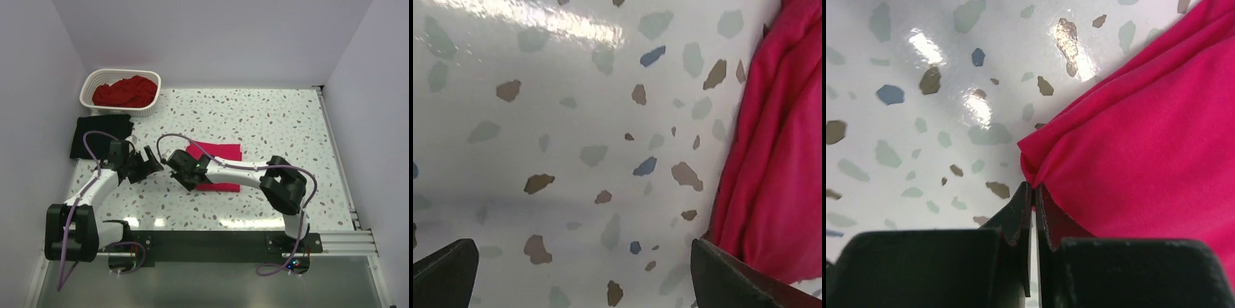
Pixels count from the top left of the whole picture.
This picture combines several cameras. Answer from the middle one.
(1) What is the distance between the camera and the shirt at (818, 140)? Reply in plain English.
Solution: Somewhere near 231 mm.
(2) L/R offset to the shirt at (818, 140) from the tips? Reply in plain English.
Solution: 140 mm to the right to line up with the shirt at (818, 140).
